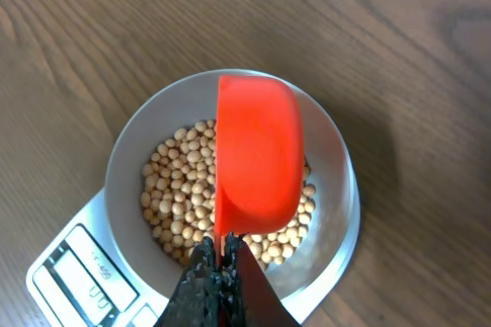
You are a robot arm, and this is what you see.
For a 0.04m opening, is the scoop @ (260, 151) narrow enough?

Yep

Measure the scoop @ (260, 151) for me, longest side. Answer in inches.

2.2in

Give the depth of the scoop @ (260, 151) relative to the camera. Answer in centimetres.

10.6cm

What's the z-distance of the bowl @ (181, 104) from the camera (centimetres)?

18.6cm

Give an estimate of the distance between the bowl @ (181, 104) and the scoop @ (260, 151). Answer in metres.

0.090m

